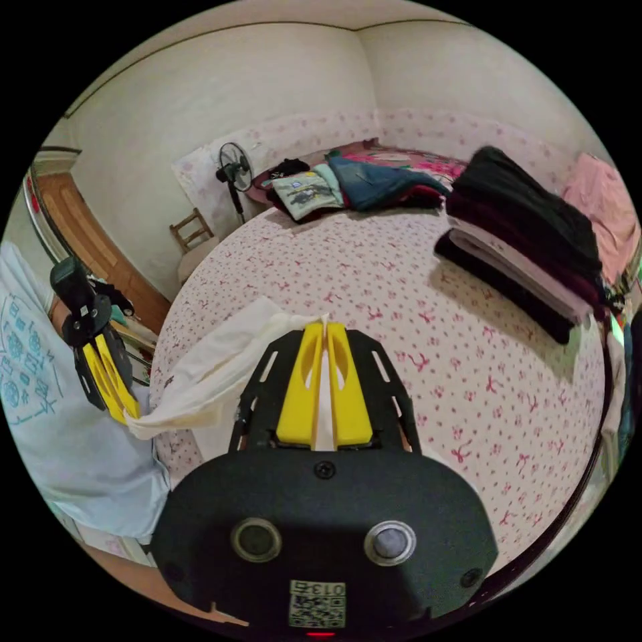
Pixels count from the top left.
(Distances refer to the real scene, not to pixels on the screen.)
The estimated distance from the spot at pixel (375, 228) to the spot at pixel (179, 204) is 1559 mm.
In this photo, of the spot at pixel (394, 188) and the spot at pixel (484, 309), the more distant one is the spot at pixel (394, 188).
Of the spot at pixel (179, 204) and the spot at pixel (375, 228), the one farther from the camera is the spot at pixel (179, 204).
Of the spot at pixel (398, 245) and the spot at pixel (224, 255), the one with the larger depth is the spot at pixel (224, 255).
From the viewpoint of this photo, the spot at pixel (400, 257) is 339 mm away.
Taking depth into account, the spot at pixel (400, 257) and the spot at pixel (484, 309) are 185 mm apart.
